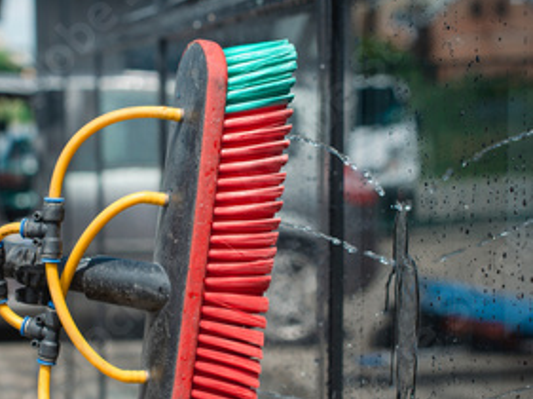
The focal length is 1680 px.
The physical width of the hose connector at pixel (46, 228) comes out to 2.1 cm.
The length of the hose connector at pixel (46, 228) is about 3.6 cm.
